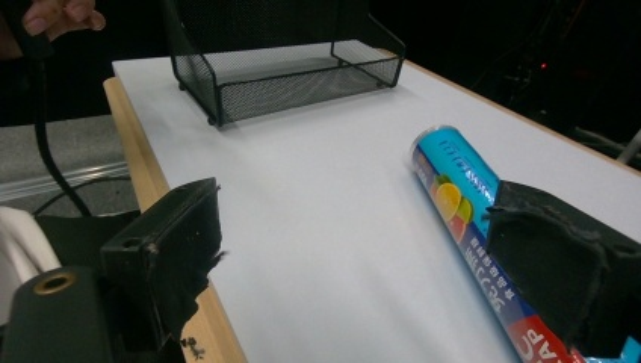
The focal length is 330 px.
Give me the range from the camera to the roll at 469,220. Approx. 10.0 inches
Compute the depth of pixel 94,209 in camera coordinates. Approx. 42.9 inches
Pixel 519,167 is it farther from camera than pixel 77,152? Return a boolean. False
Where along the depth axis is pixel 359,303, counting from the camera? Approx. 9.3 inches
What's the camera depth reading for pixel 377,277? Approx. 10.1 inches
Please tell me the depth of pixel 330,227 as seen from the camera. Approx. 11.5 inches
